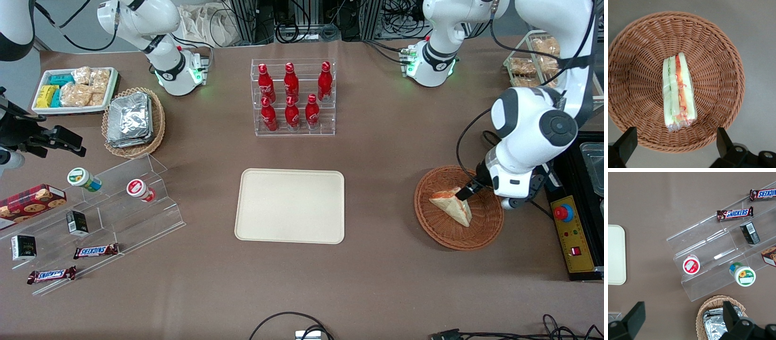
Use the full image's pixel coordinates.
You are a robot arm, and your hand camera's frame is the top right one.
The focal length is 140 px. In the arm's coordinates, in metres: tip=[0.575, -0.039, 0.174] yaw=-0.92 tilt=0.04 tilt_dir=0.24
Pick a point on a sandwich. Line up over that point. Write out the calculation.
Sandwich: at (678, 93)
Going straight down, the gripper lands at: (679, 116)
Offset right in the image: about -0.001 m
Offset up in the image: about 0.031 m
Image right, in the arm's axes = (cos(yaw), sin(yaw)) = (cos(-0.92), sin(-0.92)) = (0.606, -0.796)
Image up, in the arm's axes = (-sin(yaw), cos(yaw)) = (0.796, 0.606)
Move = offset right * image right + offset up * image up = -0.001 * (0.606, -0.796) + 0.031 * (0.796, 0.606) = (0.024, 0.020) m
Target = tip + move = (0.575, -0.039) + (0.024, 0.020) = (0.599, -0.019) m
Distance to move = sqrt(0.024^2 + 0.020^2) = 0.031 m
Lined up before moving (within 0.02 m)? 0.031 >= 0.02, so no
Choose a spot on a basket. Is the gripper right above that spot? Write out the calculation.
Basket: at (621, 94)
Going straight down, the gripper lands at: (679, 116)
Offset right in the image: about -0.135 m
Offset up in the image: about 0.016 m
Image right, in the arm's axes = (cos(yaw), sin(yaw)) = (cos(-0.92), sin(-0.92)) = (0.606, -0.796)
Image up, in the arm's axes = (-sin(yaw), cos(yaw)) = (0.796, 0.606)
Move = offset right * image right + offset up * image up = -0.135 * (0.606, -0.796) + 0.016 * (0.796, 0.606) = (-0.069, 0.117) m
Target = tip + move = (0.575, -0.039) + (-0.069, 0.117) = (0.506, 0.078) m
Distance to move = sqrt((-0.069)^2 + 0.117^2) = 0.136 m
Lined up (within 0.02 m)? 0.136 >= 0.02, so no
